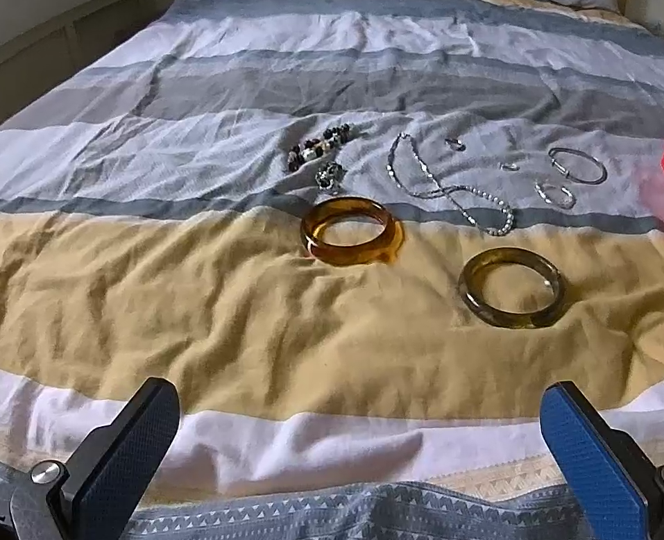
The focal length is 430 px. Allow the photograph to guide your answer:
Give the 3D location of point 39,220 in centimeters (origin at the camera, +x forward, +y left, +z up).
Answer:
(37.1, 30.8, 4.9)

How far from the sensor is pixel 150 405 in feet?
0.307

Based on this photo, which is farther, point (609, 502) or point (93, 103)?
point (93, 103)

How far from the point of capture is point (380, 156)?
0.415 metres

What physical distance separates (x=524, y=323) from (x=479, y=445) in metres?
0.090

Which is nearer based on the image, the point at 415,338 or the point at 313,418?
the point at 313,418

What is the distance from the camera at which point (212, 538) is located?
178 mm

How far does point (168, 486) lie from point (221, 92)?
1.672ft

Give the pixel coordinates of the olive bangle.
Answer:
(511,287)

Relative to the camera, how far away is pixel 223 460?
0.217 meters

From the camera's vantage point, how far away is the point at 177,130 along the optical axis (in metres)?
0.486

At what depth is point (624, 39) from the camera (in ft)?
2.868

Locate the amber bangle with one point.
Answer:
(352, 241)

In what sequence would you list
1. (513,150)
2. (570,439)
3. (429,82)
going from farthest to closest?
(429,82) > (513,150) > (570,439)

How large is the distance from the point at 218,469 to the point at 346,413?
79 millimetres

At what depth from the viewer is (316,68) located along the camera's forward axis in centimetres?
60.7

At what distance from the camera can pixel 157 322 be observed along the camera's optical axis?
287mm

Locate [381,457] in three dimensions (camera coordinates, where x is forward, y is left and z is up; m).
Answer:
(0.210, -0.025, -0.099)

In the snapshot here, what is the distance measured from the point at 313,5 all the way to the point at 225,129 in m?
0.753

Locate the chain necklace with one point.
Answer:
(448, 192)
